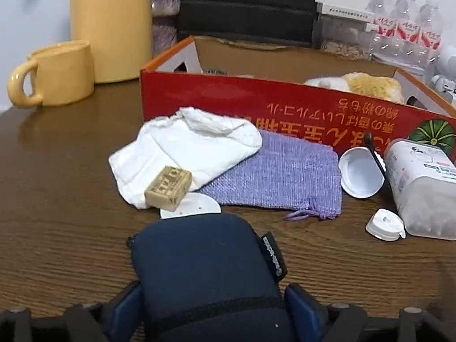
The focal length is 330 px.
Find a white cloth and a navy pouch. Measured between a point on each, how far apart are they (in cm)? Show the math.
White cloth: at (204, 143), depth ≈ 25.3 cm
Navy pouch: at (216, 318), depth ≈ 12.4 cm
Difference in the image plane ≈ 9.4 cm
Depth difference = 25.3 − 12.4 = 12.9 cm
Straight-line distance = √(difference in the image plane² + depth difference²) = √(9.4² + 12.9²) = 16.0 cm
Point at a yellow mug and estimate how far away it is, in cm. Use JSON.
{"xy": [63, 68], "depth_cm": 38.4}
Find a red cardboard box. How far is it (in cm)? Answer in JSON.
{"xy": [263, 89], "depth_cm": 27.3}
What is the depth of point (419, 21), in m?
0.55
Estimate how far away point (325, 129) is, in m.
0.29
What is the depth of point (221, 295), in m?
0.13
